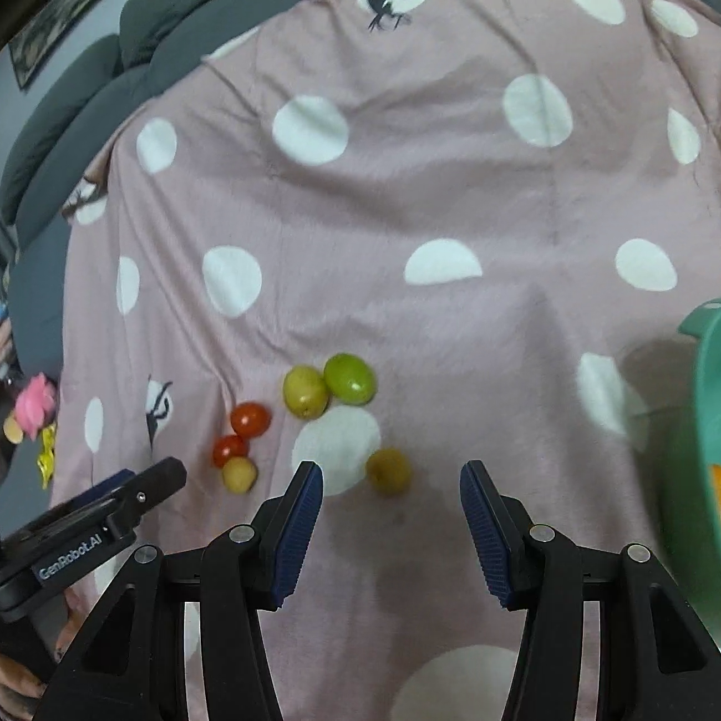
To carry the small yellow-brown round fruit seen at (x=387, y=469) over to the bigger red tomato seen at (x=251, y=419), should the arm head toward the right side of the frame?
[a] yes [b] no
b
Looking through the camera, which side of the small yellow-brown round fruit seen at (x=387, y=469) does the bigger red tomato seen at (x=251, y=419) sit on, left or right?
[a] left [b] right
a
